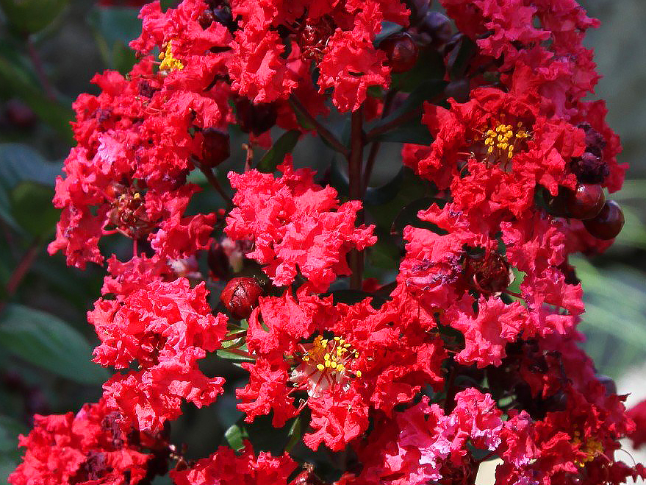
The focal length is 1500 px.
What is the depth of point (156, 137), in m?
0.381
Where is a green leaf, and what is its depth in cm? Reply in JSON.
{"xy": [47, 344], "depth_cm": 49.0}
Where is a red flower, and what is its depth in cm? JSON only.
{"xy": [156, 341], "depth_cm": 36.7}
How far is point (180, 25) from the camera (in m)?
0.382
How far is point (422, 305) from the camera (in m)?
0.364
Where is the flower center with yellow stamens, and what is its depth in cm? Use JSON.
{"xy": [325, 365], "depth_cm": 36.2}
